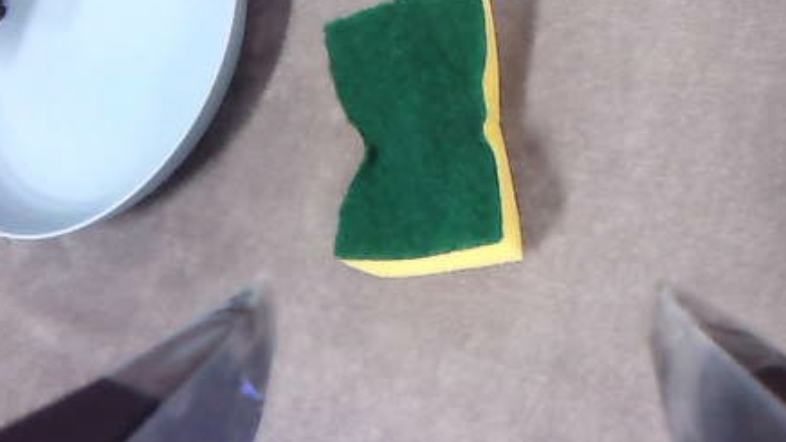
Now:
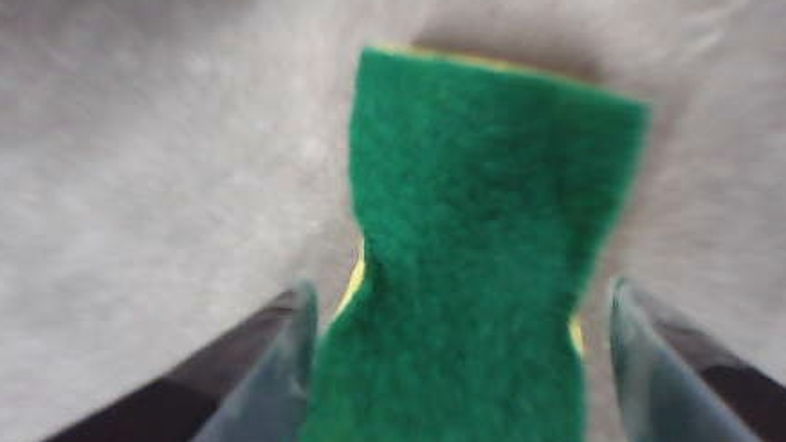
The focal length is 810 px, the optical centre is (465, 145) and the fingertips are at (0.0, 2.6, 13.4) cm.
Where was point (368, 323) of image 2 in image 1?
[367, 174]
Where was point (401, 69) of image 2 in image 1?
[346, 26]
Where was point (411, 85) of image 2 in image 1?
[353, 31]
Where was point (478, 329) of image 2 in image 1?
[425, 147]
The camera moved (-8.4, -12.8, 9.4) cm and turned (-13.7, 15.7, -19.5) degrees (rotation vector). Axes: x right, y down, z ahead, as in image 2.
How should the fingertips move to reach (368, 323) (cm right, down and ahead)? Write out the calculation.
Same point in image 1: (367, 174)
Lens distortion: small
Without the rotation = (367, 174) rotated by (13.7, -15.7, 19.5) degrees = (156, -104)
Disparity in y = -104 - 323 = -427 px
Pixels from centre = -104 - 145 = -249 px
Depth = (focal length × move down - pixels from centre × move ahead) / disparity = (810 × (-12.8) - (-249) × 9.4) / (-427) = (-10368 - (-2340.6)) / (-427) = -8027.4 / (-427) = 18.8 cm
Right of the camera = (x - centre x) × depth / focal length = (368 - 465) × 18.8 / 810 = -2.3 cm
Down from the camera = (y - centre y) × depth / focal length = (323 - 145) × 18.8 / 810 = 4.1 cm
From the fingertips = (right, down, depth) - fingertips = (-2.3, 4.1, 18.8) - (0.0, 2.6, 13.4) = (-2.3, 1.5, 5.4) cm
Between the fingers? no
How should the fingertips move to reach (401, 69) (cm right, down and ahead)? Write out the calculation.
Same point in image 1: (346, 26)
Lens distortion: small
Without the rotation = (346, 26) rotated by (13.7, -15.7, 19.5) degrees = (180, -280)
Disparity in y = -280 - 69 = -349 px
Pixels from centre = -280 - 145 = -425 px
Depth = (focal length × move down - pixels from centre × move ahead) / disparity = (810 × (-12.8) - (-425) × 9.4) / (-349) = (-10368 - (-3995)) / (-349) = -6373 / (-349) = 18.3 cm
Right of the camera = (x - centre x) × depth / focal length = (401 - 465) × 18.3 / 810 = -1.4 cm
Down from the camera = (y - centre y) × depth / focal length = (69 - 145) × 18.3 / 810 = -1.7 cm
From the fingertips = (right, down, depth) - fingertips = (-1.4, -1.7, 18.3) - (0.0, 2.6, 13.4) = (-1.4, -4.3, 4.9) cm
Between the fingers? no
